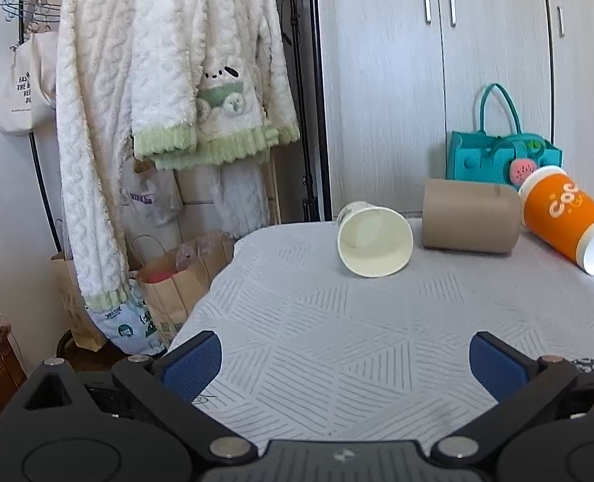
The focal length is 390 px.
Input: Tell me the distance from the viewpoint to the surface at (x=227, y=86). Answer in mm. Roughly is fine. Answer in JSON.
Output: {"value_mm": 730}
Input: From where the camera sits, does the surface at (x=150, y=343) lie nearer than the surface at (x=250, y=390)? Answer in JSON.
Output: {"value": false}
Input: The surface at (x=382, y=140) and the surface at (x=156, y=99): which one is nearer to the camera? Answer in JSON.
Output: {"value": "surface at (x=156, y=99)"}
